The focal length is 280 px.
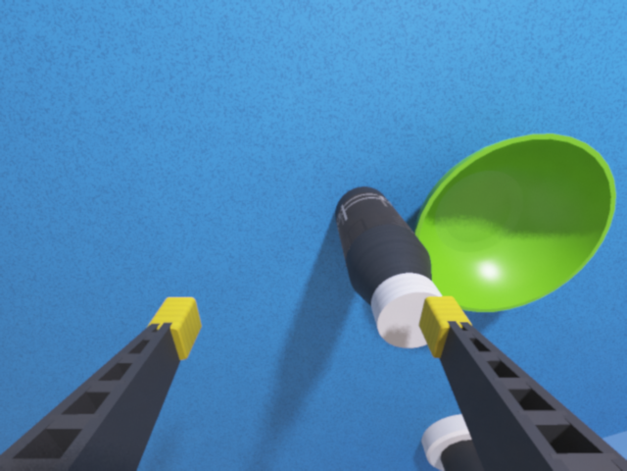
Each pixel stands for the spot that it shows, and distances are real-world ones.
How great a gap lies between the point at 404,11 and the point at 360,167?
96 mm

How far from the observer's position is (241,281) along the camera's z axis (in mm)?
255

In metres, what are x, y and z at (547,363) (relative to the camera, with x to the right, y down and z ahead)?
(0.254, 0.139, 0.308)

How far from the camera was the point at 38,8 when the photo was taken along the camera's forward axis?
0.554ft

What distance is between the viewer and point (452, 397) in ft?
1.084

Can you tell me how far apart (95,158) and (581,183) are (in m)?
0.340

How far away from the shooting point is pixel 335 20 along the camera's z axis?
17.4 centimetres

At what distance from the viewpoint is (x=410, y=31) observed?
17.7cm

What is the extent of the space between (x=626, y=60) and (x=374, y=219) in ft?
0.663

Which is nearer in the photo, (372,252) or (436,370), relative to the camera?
(372,252)

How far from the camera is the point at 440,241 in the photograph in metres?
0.235

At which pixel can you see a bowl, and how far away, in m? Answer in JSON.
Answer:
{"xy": [516, 220], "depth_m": 0.229}

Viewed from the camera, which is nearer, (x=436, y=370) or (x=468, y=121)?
(x=468, y=121)

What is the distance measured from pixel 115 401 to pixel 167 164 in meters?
0.185

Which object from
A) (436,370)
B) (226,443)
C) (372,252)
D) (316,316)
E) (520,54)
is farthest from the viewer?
(226,443)

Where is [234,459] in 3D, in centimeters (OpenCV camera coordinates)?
(-10.5, 29.9, 37.8)

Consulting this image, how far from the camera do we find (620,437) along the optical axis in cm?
43.8

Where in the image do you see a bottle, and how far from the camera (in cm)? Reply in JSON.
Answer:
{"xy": [385, 264], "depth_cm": 13.0}

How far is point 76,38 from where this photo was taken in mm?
176
